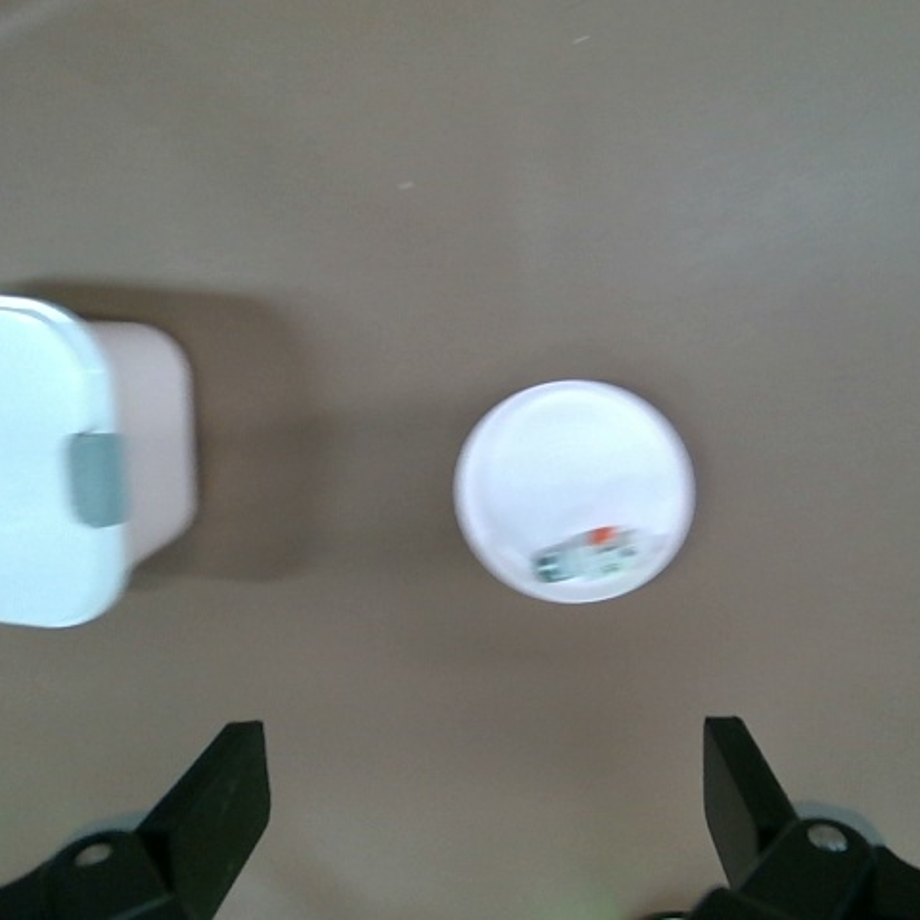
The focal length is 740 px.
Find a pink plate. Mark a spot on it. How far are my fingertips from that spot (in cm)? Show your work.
Where the fingertips would meet: at (486, 733), depth ≈ 16.4 cm
Pink plate: at (574, 491), depth ≈ 60.4 cm
Forward = object depth − fingertip depth = 60.4 − 16.4 = 44.0 cm
Right of the fingertips ≈ 4.2 cm
Down from the fingertips ≈ -3.7 cm
Straight-line distance = √(forward² + right² + down²) = √(44.0² + 4.2² + (-3.7)²) = 44.4 cm
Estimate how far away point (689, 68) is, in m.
0.532
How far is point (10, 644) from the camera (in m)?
0.740
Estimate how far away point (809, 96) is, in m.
0.524
